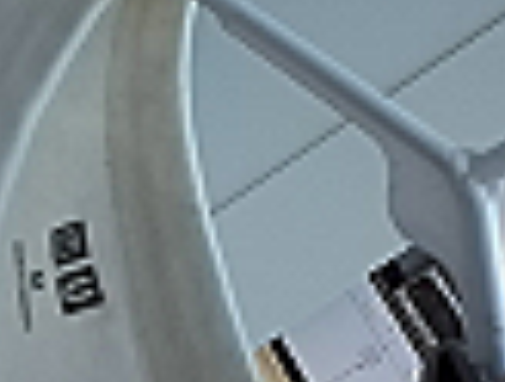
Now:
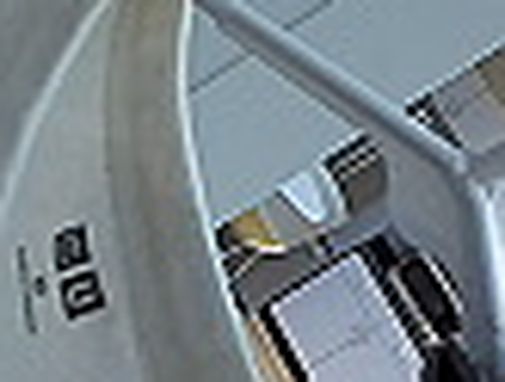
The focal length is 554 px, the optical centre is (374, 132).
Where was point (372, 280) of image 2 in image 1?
[379, 298]
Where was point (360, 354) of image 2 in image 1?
[367, 377]
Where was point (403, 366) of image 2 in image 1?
out of view
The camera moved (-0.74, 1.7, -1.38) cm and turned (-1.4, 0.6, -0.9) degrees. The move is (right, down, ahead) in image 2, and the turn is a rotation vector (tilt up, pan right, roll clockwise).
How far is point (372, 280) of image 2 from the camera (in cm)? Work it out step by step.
Same point in image 1: (379, 298)
Lens distortion: small
With the camera's turn undone = (379, 298) rotated by (1.4, -0.6, 0.9) degrees = (371, 283)
Shift in y = 283 - 280 = 3 px, too small to triangulate
Estimated depth ≈ 330.9 cm
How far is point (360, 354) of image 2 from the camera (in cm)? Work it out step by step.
Same point in image 1: (367, 377)
Lens distortion: small
With the camera's turn undone = (367, 377) rotated by (1.4, -0.6, 0.9) degrees = (358, 361)
Shift in y = 361 - 354 = 7 px, too small to triangulate
Estimated depth ≈ 321.5 cm
